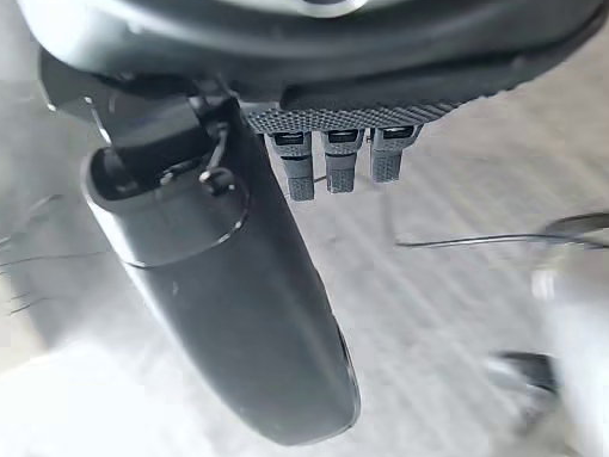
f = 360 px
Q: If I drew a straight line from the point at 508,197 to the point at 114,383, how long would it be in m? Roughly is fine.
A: 1.40
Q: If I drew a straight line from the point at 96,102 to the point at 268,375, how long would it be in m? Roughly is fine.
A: 0.06
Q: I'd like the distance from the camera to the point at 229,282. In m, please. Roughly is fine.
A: 0.07
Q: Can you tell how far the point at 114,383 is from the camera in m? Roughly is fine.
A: 1.31
